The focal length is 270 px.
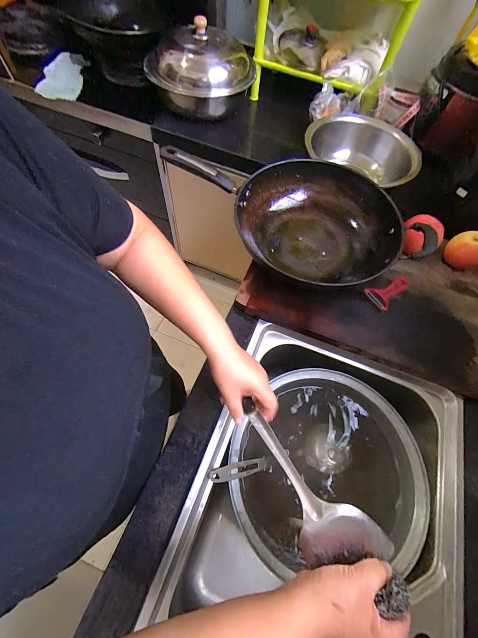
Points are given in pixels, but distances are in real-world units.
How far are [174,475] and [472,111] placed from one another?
1.124m

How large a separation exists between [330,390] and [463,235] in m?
0.471

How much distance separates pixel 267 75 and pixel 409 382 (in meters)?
1.116

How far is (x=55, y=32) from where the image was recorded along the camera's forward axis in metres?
1.086

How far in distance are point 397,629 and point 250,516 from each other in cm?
20.7

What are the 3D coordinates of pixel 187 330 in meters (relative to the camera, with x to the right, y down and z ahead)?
(-0.072, 0.016, 0.377)

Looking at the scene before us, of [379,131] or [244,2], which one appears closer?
[379,131]

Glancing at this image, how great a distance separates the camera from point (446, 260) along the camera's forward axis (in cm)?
64.3

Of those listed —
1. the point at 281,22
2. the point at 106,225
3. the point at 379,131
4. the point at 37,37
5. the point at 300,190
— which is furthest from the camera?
the point at 37,37

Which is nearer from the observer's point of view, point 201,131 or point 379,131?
point 379,131

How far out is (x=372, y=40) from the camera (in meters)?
0.836

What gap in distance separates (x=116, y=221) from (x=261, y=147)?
3.460 ft

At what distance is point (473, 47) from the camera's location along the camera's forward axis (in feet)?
2.166

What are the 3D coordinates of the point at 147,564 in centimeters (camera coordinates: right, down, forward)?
(-12.8, 34.1, 37.8)

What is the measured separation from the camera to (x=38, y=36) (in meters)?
1.143

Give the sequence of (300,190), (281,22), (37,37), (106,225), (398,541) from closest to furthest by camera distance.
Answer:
(106,225)
(398,541)
(300,190)
(281,22)
(37,37)

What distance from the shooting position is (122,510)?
15.53 inches

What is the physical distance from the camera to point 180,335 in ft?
4.608

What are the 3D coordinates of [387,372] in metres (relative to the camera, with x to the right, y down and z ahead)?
(0.303, 0.108, 0.555)

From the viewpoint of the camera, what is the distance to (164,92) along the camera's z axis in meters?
0.896

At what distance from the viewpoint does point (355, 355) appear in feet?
1.816

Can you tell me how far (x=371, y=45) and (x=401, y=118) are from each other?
0.250 metres
